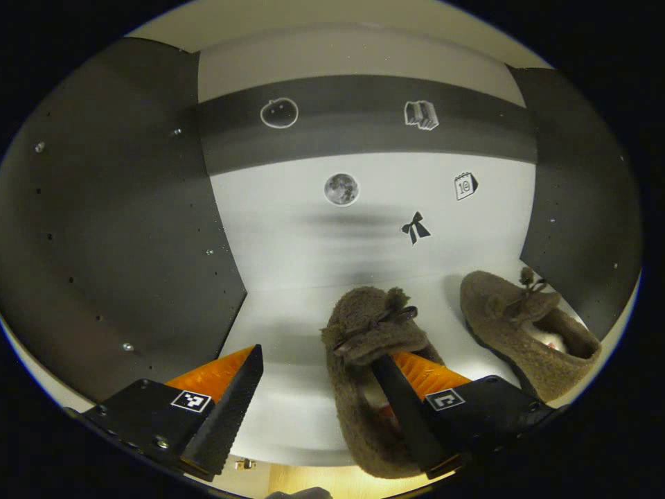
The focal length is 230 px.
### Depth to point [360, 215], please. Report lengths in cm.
It's 25.6 cm away.

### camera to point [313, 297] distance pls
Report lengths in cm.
Roughly 28.6 cm.

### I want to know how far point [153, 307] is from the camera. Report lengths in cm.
It's about 12.4 cm away.

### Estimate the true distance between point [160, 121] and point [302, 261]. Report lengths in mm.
I get 251 mm.

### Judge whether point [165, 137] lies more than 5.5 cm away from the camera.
Yes

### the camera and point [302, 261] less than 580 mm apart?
Yes

